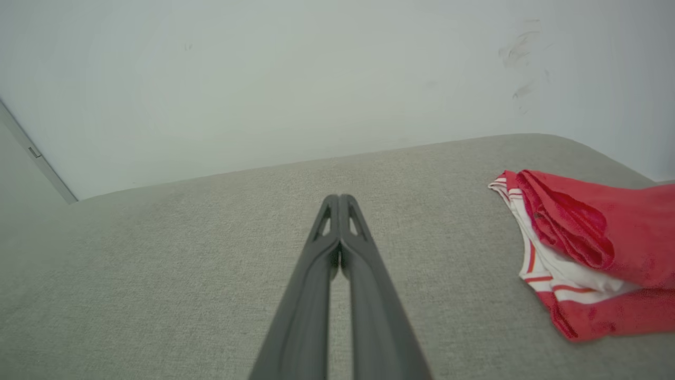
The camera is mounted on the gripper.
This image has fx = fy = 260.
Measured from the camera, point (568, 202) is 224 mm away.
Point (330, 68) appears at a camera distance of 597 mm.
Point (431, 37) lies at roughly 549 mm from the camera.
Relative to the camera, point (131, 323) sits at a depth of 238 mm.
The image puts point (417, 88) at a depth of 603 mm.
From the viewpoint of this photo, point (595, 264) is 171 mm away.
From the look of it, point (115, 367) is 205 mm from the camera.
